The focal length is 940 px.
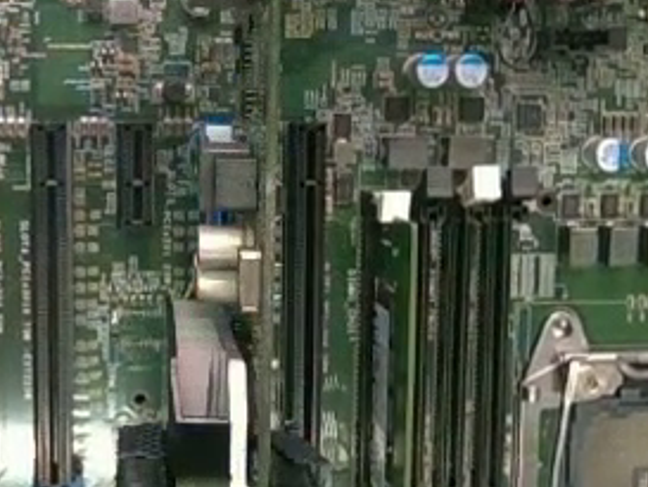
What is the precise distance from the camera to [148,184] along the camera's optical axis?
221mm

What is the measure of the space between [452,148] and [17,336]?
116 millimetres

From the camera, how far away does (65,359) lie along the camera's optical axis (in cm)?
22.7

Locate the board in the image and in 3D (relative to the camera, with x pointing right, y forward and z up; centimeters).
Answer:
[5,15], at (-7.6, 21.2, 5.5)

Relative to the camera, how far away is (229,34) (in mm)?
224

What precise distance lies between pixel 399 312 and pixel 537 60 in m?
0.071

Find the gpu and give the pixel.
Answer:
[214, 390]

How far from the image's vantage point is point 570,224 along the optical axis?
249 mm

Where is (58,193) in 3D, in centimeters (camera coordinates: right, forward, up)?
(-6.4, 21.8, 1.2)

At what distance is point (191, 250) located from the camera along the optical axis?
0.231 meters

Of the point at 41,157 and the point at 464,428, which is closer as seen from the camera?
the point at 41,157

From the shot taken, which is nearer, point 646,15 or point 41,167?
point 41,167

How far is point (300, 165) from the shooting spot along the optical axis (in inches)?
8.97

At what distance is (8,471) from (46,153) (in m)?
0.080

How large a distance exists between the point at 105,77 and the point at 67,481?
10.1cm

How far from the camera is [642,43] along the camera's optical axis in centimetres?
24.6

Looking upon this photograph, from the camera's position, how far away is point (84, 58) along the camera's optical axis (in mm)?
218

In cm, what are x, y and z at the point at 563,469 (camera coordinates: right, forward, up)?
(6.0, 25.7, -5.7)
